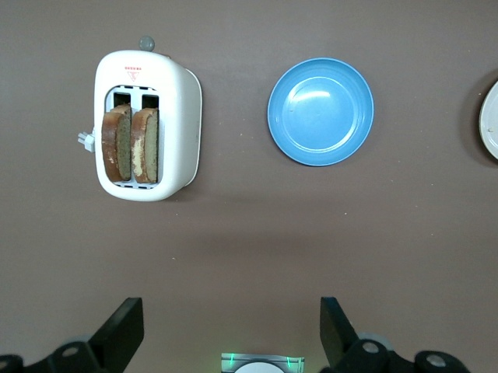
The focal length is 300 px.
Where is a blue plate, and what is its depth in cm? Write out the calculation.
Position in the image: (320, 105)
Opposite edges: (282, 150), (359, 73)
Apparent size = √((359 − 282)² + (150 − 73)²) = 109 px
True size ≈ 19.7 cm
Distance from the camera = focal length × true size ÷ apparent size = 300 × 19.7 ÷ 109 = 54.2 cm
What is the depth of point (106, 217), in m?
0.64
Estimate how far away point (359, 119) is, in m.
0.57
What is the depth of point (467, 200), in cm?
61.7
